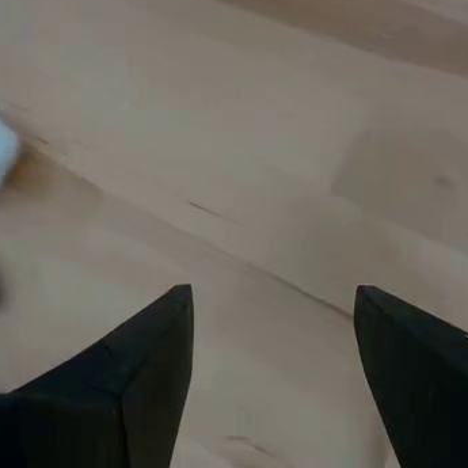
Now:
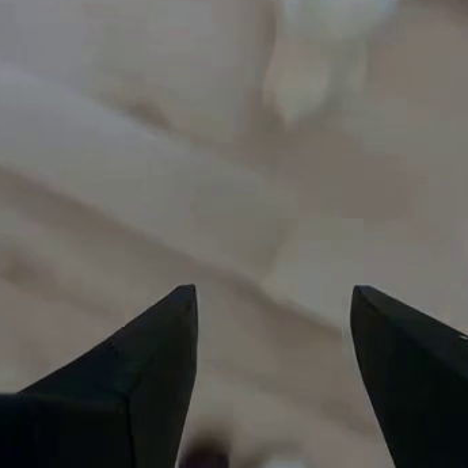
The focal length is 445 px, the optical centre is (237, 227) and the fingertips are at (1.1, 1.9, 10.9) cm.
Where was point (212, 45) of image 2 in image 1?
[324, 438]
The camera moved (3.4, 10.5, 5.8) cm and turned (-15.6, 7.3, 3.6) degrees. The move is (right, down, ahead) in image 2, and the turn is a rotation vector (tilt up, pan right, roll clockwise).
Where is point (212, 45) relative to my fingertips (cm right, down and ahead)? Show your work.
Match in image 1: (324, 438)
Lens distortion: small
Corrected for the turn = (324, 438) rotated by (15.6, -7.3, -3.6) degrees = (269, 298)
Parallax in y = 298 - 45 = 253 px
Pixels from centre = 298 - 227 = 71 px
Depth = (focal length * move down - pixels from centre * move ahead) / parallax = (445 * 10.5 - 71 * 5.8) / 253 = (4672.5 - 411.8) / 253 = 4260.7 / 253 = 16.8 cm
Right of the camera = (x - centre x) * depth / focal length = (212 - 237) * 16.8 / 445 = -0.9 cm
Down from the camera = (y - centre y) * depth / focal length = (45 - 227) * 16.8 / 445 = -6.9 cm
Offset = (right, down, depth) - fingertips = (-0.9, -6.9, 16.8) - (1.1, 1.9, 10.9) = (-2.0, -8.8, 5.9) cm
If I closed now, would that point be between the fingertips? no
